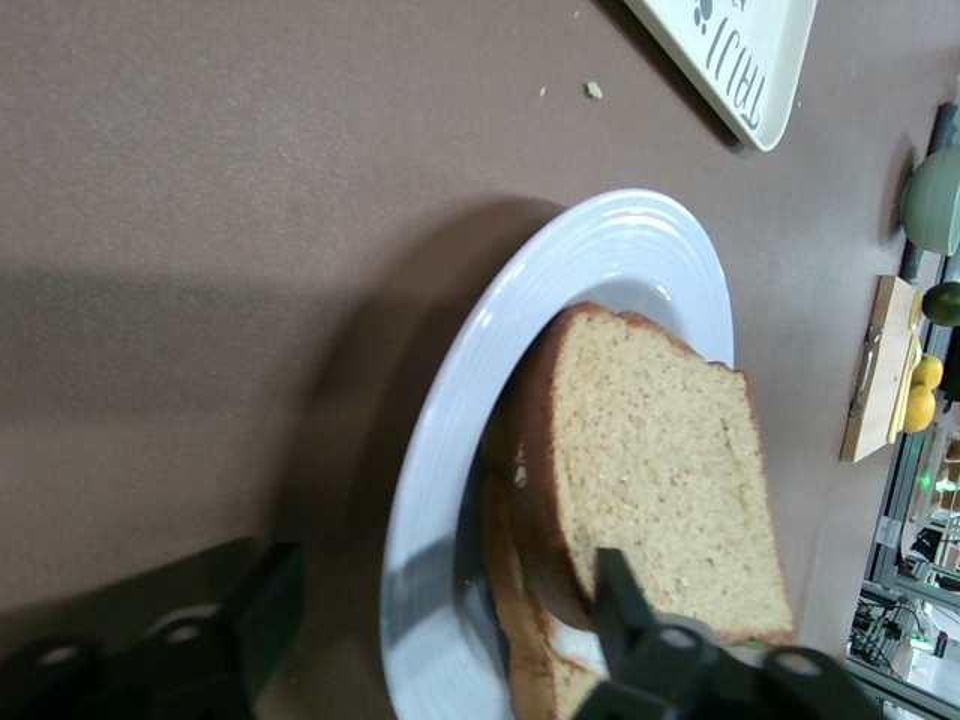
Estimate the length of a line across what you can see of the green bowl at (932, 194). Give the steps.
Actual size: about 11.3 cm
Edge pixels: (930, 155), (930, 251)
Size in the image = 251 - 155 = 96 px
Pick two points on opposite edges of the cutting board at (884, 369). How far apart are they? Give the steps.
Actual size: about 23.7 cm
Edge pixels: (866, 455), (903, 281)
Size in the image = sqrt((903 - 866)^2 + (455 - 281)^2) = 178 px
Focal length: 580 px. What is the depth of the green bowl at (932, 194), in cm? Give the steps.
Distance from the camera = focal length * actual size / size in the image = 580 * 11.3 / 96 = 68.3 cm
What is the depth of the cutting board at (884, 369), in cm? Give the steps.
Distance from the camera = focal length * actual size / size in the image = 580 * 23.7 / 178 = 77.2 cm
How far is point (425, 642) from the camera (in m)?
0.16
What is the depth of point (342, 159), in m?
0.15
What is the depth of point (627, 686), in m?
0.09
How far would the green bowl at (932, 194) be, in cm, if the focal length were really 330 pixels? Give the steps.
Distance from the camera = focal length * actual size / size in the image = 330 * 11.3 / 96 = 38.8 cm
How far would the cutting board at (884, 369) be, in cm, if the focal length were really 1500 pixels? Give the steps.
Distance from the camera = focal length * actual size / size in the image = 1500 * 23.7 / 178 = 199.7 cm
